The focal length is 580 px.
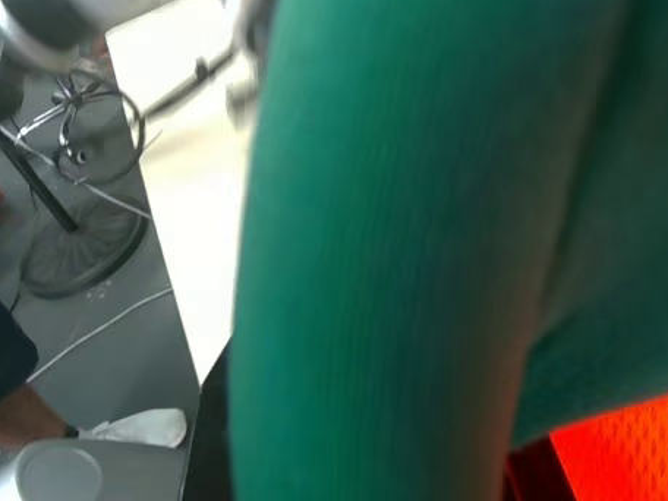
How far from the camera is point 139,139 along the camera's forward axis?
1.400 feet

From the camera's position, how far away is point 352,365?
51 millimetres

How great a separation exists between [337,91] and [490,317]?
0.025 metres

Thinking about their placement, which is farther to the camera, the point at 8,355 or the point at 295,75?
the point at 8,355

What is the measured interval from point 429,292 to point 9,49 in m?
0.327

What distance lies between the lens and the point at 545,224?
57 mm

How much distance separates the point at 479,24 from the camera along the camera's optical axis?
0.050 meters

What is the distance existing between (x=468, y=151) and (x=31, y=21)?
12.43 inches

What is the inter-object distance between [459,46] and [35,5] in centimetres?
31.0

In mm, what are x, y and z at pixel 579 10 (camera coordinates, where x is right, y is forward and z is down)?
(22, 52, -22)

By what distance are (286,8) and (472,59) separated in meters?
0.020

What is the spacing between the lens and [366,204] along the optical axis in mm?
51

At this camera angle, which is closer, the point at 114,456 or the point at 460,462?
the point at 460,462

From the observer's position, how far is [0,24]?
0.955 ft

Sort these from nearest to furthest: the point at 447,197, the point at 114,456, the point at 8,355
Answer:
the point at 447,197 → the point at 114,456 → the point at 8,355

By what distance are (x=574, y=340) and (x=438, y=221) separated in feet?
0.091

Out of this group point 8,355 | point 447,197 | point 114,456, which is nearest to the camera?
point 447,197

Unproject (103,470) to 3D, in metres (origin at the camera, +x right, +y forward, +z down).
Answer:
(-0.147, 0.368, 0.141)

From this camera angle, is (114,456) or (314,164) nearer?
(314,164)

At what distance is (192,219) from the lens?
34.7 cm

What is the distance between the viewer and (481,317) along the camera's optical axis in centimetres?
5.4

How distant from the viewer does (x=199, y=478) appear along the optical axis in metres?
0.058

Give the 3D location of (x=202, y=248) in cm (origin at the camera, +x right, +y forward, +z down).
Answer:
(-7.5, 32.8, -0.1)
